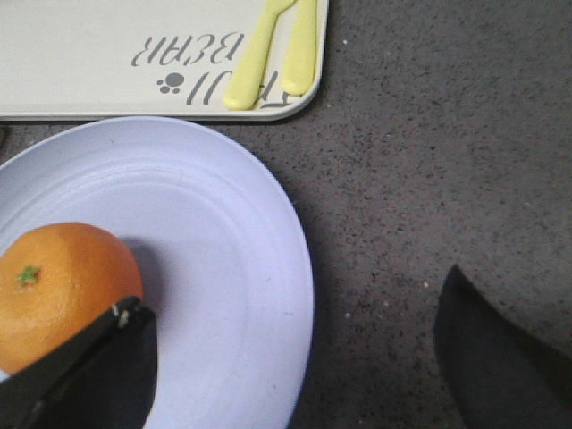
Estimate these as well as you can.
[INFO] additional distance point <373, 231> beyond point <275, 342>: 32 millimeters.
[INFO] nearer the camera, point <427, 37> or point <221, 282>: Point <221, 282>.
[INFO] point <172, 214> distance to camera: 259 millimeters.
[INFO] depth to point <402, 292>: 222 millimeters.
